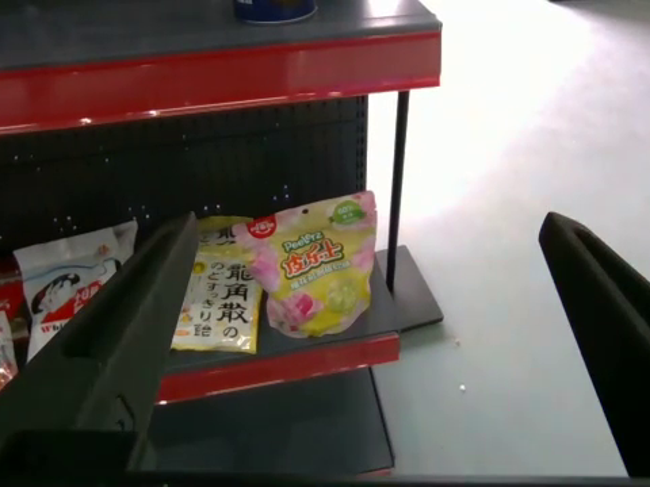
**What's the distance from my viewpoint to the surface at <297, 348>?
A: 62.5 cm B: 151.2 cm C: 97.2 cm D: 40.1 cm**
A

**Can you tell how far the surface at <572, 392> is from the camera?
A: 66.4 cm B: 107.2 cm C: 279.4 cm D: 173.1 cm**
B

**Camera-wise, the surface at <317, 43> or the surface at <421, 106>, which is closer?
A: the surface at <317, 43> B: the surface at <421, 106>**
A

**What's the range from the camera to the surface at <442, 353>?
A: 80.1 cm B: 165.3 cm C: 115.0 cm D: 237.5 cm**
C

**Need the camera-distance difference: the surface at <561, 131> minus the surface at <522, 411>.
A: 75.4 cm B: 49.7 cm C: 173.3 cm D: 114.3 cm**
A

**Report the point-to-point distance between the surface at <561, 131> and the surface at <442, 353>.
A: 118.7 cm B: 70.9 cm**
A

